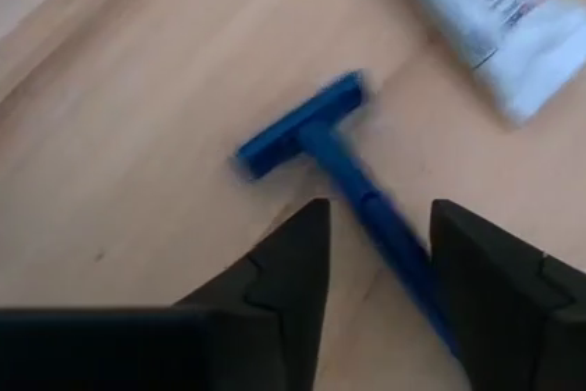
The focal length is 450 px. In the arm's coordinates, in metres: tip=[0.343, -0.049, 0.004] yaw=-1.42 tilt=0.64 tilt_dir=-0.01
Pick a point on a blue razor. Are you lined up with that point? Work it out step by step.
Blue razor: at (345, 174)
Where the gripper would land if lowered vertically: (379, 225)
Error right in the image ≈ -0.009 m
Error up in the image ≈ 0.013 m
Image right, in the arm's axes = (cos(yaw), sin(yaw)) = (cos(-1.42), sin(-1.42)) = (0.150, -0.989)
Image up, in the arm's axes = (-sin(yaw), cos(yaw)) = (0.989, 0.150)
Move = error right × image right + error up × image up = -0.009 × (0.150, -0.989) + 0.013 × (0.989, 0.150) = (0.012, 0.011) m
Target = tip + move = (0.343, -0.049) + (0.012, 0.011) = (0.355, -0.038) m
Distance to move = √(0.012² + 0.011²) = 0.016 m
Lined up (within 0.02 m)? 0.016 < 0.02, so yes
